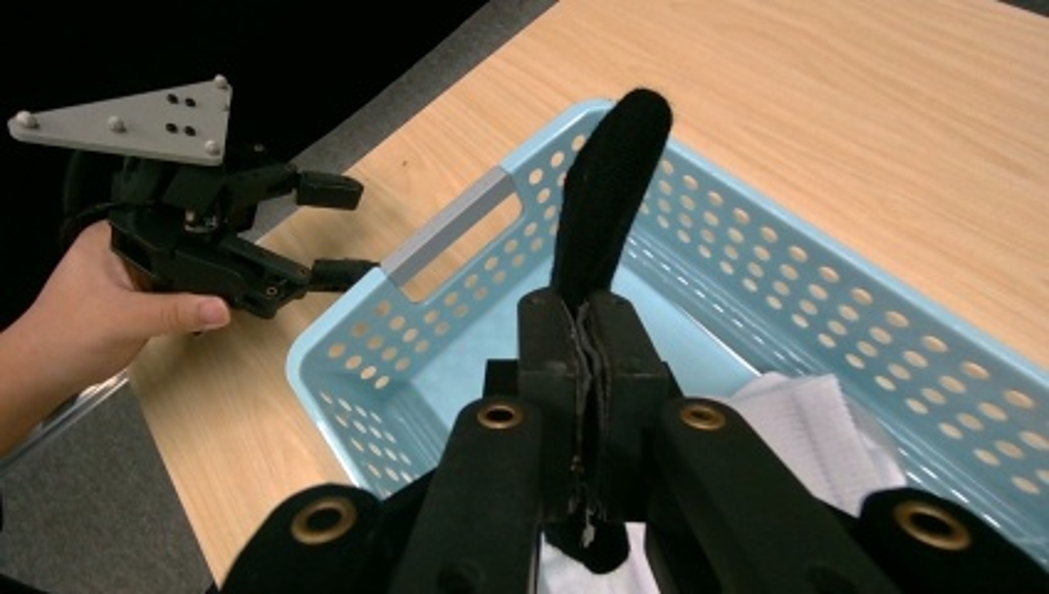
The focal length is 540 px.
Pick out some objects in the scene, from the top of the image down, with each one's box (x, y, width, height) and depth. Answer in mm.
light blue plastic basket: [287, 99, 762, 468]; 296 mm
white cloth: [537, 374, 369, 220]; 236 mm

